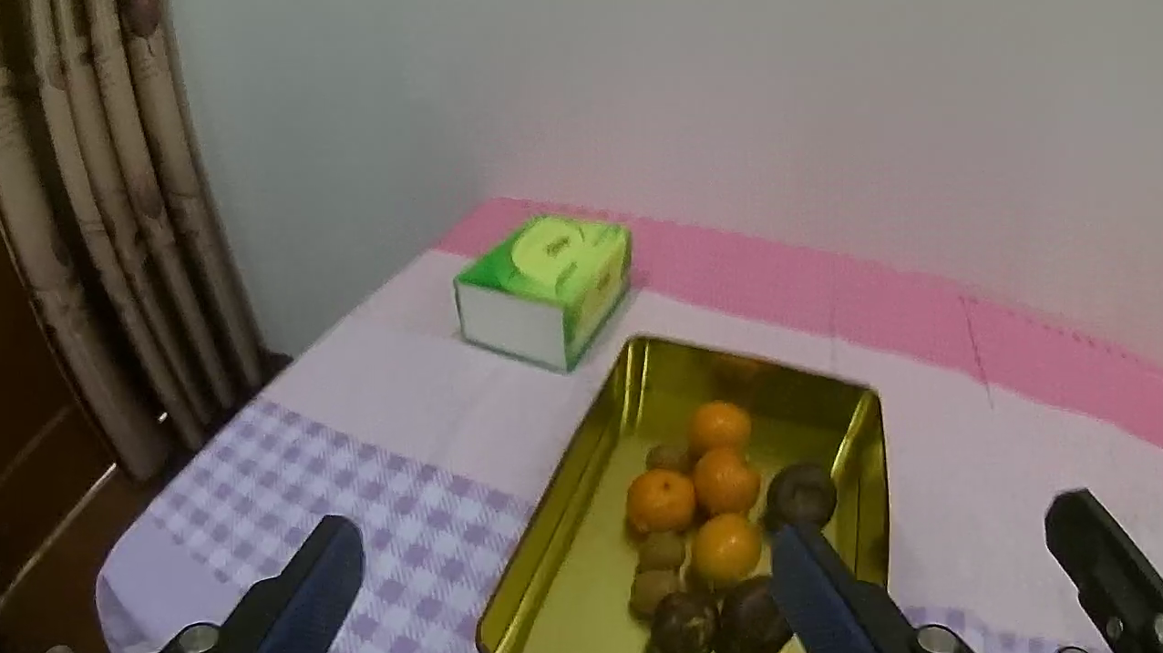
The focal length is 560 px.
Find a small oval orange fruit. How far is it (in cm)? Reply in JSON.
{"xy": [662, 495], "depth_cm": 29.8}
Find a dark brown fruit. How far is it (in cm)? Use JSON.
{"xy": [682, 635], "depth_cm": 23.6}
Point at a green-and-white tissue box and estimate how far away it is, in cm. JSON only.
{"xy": [540, 294], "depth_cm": 39.6}
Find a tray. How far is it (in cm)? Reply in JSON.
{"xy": [555, 623], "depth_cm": 26.9}
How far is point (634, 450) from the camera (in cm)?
36.1
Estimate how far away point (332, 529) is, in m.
0.095
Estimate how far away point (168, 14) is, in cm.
67.2
